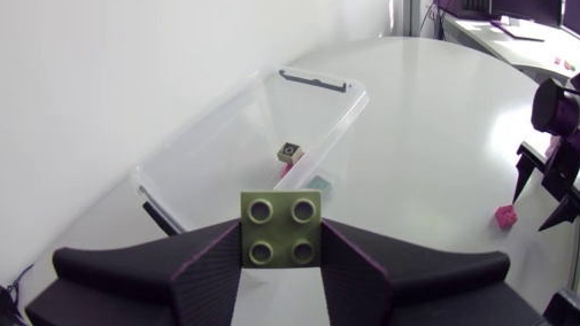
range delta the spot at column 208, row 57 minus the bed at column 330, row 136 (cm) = Bed not found
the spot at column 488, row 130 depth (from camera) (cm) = 46.0
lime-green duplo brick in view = Yes
